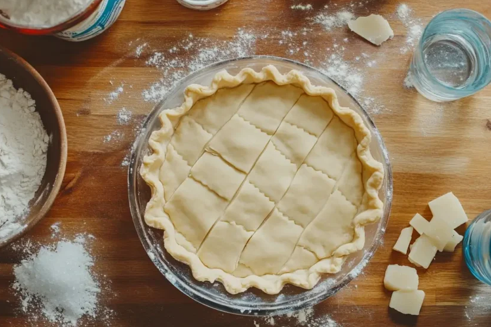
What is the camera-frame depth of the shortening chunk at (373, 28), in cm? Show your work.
Edges: (357, 17), (391, 38)
Physical span parallel to the image plane ≈ 4.0 cm
Span in the image = √((391 - 357)² + (38 - 17)²) = 40 px
Focal length ≈ 840 px
Distance = focal length · physical span / span in the image = 840 · 4.0 / 40 = 84.0 cm
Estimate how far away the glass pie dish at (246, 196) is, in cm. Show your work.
Edges: (128, 185), (391, 185)
Physical span parallel to the image plane ≈ 25.6 cm
Span in the image = 391 - 128 = 263 px
Distance = focal length · physical span / span in the image = 840 · 25.6 / 263 = 81.8 cm
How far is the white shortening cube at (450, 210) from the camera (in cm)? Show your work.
Edges: (440, 196), (456, 228)
Physical span parallel to the image plane ≈ 3.6 cm
Span in the image = √((456 - 440)² + (228 - 196)²) = 36 px
Distance = focal length · physical span / span in the image = 840 · 3.6 / 36 = 84.0 cm
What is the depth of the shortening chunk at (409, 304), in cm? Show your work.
Edges: (389, 302), (423, 302)
Physical span parallel to the image plane ≈ 3.3 cm
Span in the image = 423 - 389 = 34 px
Distance = focal length · physical span / span in the image = 840 · 3.3 / 34 = 81.5 cm
